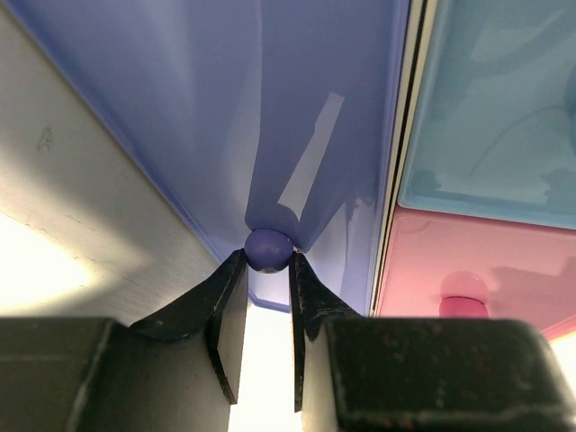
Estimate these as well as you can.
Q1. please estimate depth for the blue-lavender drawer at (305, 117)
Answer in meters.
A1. 0.087 m

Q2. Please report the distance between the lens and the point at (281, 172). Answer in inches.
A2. 4.2 in

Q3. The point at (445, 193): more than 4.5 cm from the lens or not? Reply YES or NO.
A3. YES

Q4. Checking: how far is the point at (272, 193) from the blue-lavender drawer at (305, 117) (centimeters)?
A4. 3.5 cm

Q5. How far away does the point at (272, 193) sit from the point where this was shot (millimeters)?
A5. 116 mm

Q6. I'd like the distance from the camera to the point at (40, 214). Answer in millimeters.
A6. 88 mm

